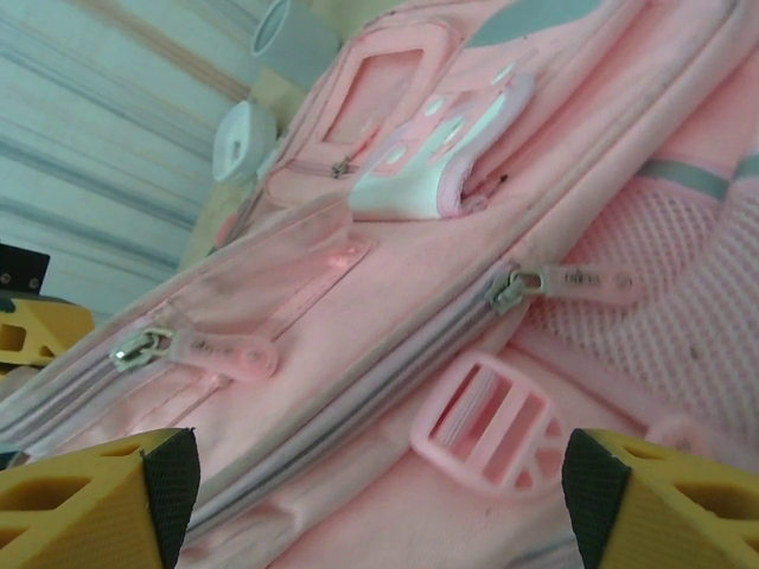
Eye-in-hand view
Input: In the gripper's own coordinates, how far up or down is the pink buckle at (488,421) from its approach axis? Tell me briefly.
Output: Go 2.4 centimeters down.
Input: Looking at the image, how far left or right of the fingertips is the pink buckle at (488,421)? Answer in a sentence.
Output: The lateral offset of the pink buckle at (488,421) from the gripper fingertips is 3.1 centimeters right.
